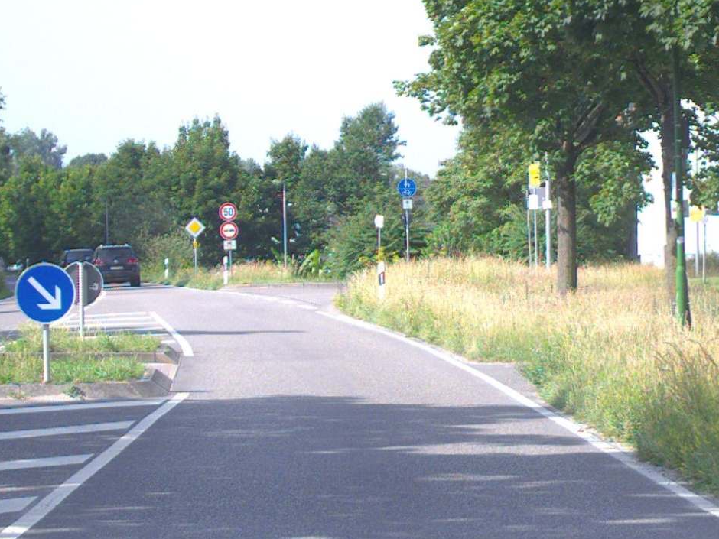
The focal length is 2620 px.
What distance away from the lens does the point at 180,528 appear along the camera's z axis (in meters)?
14.5

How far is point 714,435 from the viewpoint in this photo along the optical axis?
16.8 m

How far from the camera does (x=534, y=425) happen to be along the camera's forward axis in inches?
901

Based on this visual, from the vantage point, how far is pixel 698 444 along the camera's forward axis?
17.3 m

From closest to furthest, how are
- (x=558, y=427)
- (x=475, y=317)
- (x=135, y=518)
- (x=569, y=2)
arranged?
(x=135, y=518)
(x=558, y=427)
(x=569, y=2)
(x=475, y=317)

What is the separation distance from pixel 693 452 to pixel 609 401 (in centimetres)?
576

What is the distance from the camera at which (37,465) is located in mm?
18375

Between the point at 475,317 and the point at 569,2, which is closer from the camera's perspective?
the point at 569,2

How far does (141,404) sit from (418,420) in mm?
3168

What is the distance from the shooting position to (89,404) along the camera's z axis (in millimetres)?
25210

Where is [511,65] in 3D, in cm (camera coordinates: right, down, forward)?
(194, -259, 3343)

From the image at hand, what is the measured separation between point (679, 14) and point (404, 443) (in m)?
6.90

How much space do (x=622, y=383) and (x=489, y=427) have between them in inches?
48.6

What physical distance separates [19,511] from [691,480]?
4.83 meters

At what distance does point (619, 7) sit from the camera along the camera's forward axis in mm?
26550

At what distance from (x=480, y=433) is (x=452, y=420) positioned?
155 centimetres

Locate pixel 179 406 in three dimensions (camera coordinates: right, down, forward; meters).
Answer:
(-1.73, 1.31, 25.22)

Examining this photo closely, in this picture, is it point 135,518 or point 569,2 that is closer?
point 135,518

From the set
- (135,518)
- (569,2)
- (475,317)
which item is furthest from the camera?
(475,317)

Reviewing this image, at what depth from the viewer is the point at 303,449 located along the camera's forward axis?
66.0ft

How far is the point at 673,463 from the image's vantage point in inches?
730

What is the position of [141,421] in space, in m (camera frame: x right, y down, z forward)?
(-1.90, 1.32, 22.85)
